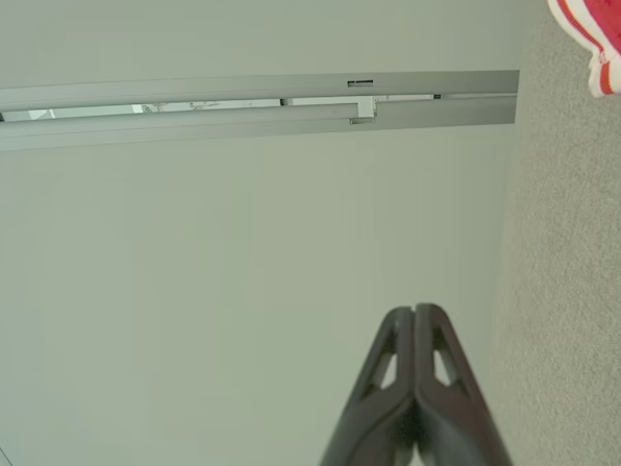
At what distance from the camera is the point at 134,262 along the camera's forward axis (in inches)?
33.27

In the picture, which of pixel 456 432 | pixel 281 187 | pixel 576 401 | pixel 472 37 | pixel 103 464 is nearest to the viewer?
pixel 456 432

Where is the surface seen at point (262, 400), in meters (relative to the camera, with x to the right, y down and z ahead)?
(-0.090, 0.316, 0.972)

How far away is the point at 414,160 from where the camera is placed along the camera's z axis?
0.757 meters

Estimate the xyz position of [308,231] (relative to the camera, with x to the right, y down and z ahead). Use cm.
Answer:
(-0.1, 0.0, 81.7)

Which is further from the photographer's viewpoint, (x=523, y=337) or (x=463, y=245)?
(x=463, y=245)

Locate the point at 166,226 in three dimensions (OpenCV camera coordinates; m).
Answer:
(-0.211, -0.007, 0.817)

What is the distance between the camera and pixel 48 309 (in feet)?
2.914

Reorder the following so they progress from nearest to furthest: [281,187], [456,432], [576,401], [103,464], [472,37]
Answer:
[456,432]
[576,401]
[472,37]
[281,187]
[103,464]

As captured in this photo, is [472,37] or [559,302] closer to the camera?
[559,302]

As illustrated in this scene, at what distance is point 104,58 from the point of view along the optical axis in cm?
72.5

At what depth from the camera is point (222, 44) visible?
0.710 metres

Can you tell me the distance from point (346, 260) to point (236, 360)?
0.277 meters

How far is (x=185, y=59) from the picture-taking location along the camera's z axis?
72.1 centimetres

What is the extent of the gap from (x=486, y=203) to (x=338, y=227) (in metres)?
0.234

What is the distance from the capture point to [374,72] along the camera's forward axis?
2.352 ft

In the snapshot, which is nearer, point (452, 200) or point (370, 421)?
point (370, 421)

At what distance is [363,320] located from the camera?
886mm

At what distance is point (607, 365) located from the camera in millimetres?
235

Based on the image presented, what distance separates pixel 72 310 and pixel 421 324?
2.932 ft

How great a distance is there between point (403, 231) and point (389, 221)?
0.030 meters

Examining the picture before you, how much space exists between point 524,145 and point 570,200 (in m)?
0.098

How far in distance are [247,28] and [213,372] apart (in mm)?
571
